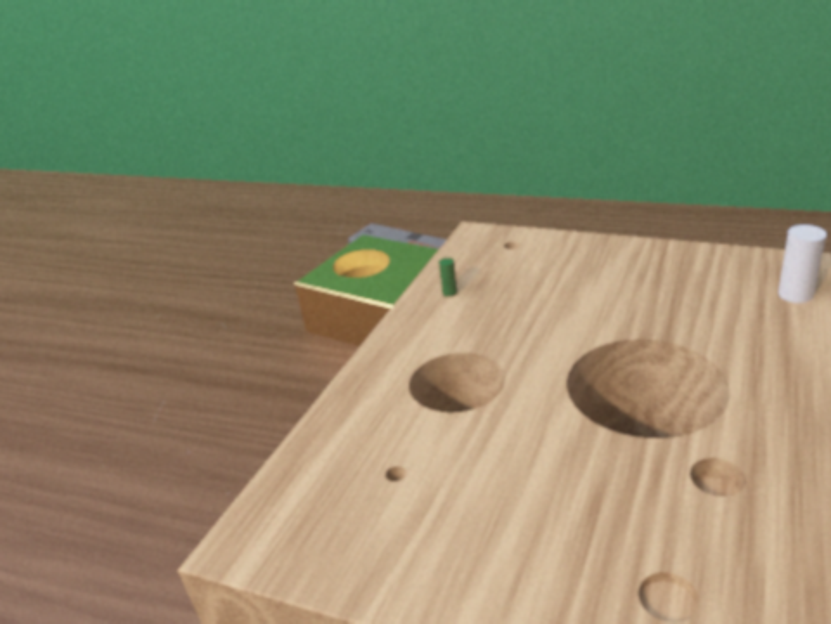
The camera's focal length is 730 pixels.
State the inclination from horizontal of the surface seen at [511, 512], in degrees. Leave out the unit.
0
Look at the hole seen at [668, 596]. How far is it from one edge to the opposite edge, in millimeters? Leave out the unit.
14
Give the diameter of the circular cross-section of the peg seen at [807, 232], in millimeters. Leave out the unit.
12
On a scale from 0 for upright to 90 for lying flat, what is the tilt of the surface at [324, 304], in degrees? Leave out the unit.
0
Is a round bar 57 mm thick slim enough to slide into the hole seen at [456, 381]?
No.
